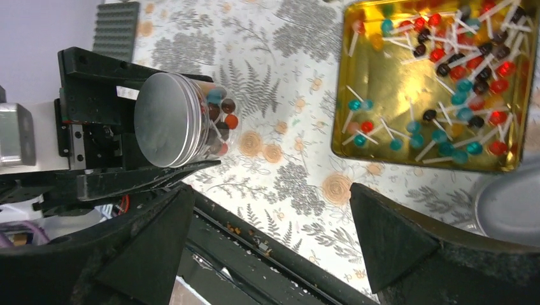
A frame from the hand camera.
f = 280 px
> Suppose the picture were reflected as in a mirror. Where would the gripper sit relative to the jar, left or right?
Left
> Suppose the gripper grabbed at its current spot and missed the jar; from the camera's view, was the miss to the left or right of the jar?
Right
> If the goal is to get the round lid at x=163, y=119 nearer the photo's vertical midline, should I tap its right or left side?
Left
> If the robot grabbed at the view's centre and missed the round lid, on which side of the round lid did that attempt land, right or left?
Right
